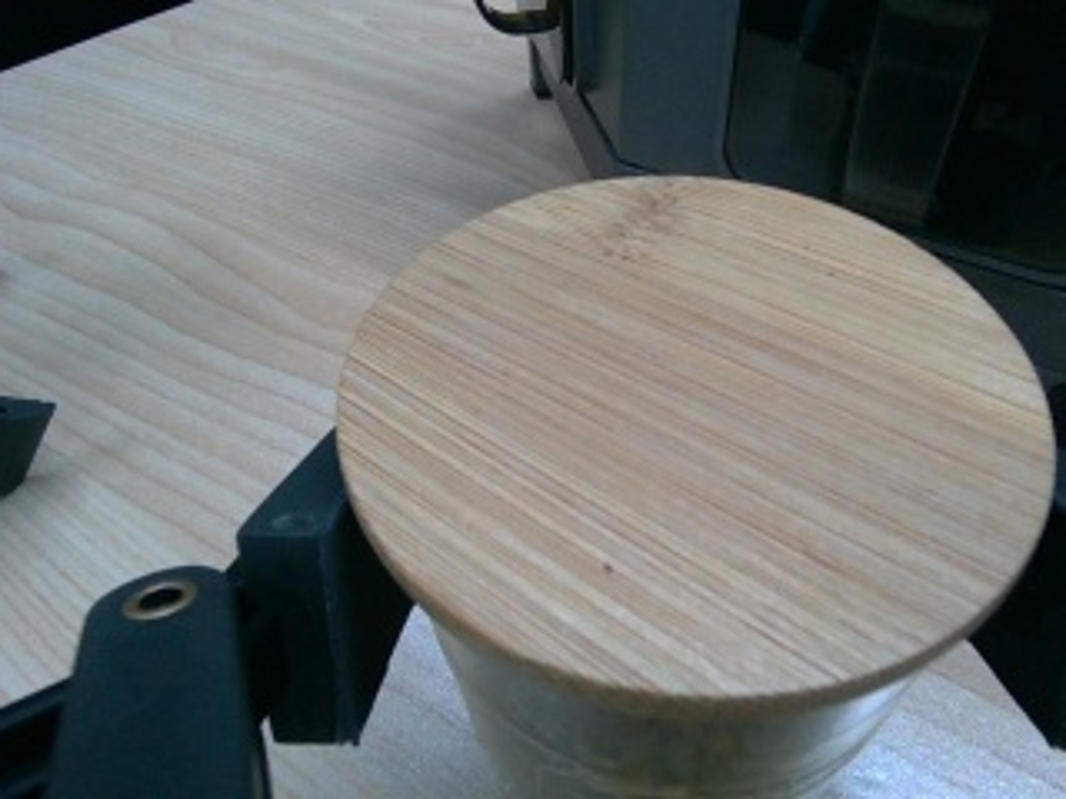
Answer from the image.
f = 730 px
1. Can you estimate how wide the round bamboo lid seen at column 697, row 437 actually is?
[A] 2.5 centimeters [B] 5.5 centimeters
B
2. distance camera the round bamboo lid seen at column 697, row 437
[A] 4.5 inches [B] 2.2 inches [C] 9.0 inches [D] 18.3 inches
B
